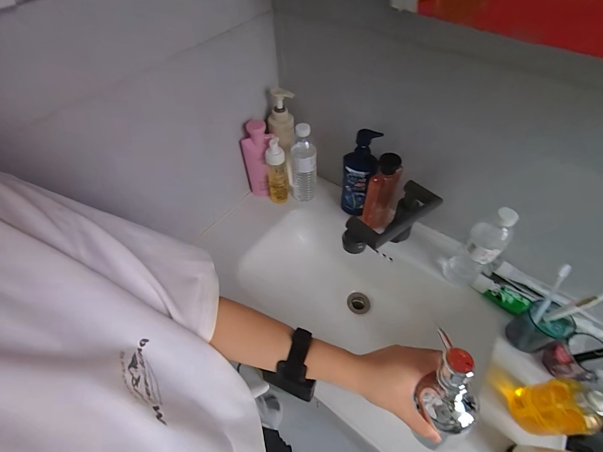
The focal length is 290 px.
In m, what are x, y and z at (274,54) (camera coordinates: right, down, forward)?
(-0.060, -0.382, 0.656)

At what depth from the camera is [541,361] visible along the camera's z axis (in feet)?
1.787

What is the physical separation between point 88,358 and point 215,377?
167mm

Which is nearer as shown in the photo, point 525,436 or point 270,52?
point 525,436

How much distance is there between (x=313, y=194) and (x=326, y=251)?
165mm

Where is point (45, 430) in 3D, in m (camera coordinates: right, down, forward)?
(-0.138, 0.110, 0.159)

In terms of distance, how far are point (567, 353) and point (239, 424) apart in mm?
551

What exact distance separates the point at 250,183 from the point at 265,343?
52.4 cm

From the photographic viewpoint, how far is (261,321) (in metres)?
0.366

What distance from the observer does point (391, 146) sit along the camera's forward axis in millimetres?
706

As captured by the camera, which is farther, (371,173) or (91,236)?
(371,173)

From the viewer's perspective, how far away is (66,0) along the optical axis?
348mm

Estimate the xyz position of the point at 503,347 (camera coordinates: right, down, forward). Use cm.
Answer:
(38.6, 23.3, 56.4)

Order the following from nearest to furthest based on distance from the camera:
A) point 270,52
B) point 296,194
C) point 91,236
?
point 91,236, point 270,52, point 296,194

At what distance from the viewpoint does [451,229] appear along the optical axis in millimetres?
697

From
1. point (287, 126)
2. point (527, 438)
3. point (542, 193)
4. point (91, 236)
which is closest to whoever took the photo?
point (91, 236)

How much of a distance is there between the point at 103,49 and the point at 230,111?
12.90 inches

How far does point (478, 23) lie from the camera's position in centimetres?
33.8

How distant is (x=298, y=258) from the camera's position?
30.97 inches

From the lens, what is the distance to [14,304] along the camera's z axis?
6.66 inches

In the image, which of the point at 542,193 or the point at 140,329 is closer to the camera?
the point at 140,329

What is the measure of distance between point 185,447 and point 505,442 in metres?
0.512

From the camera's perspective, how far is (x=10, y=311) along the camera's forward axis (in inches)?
6.56
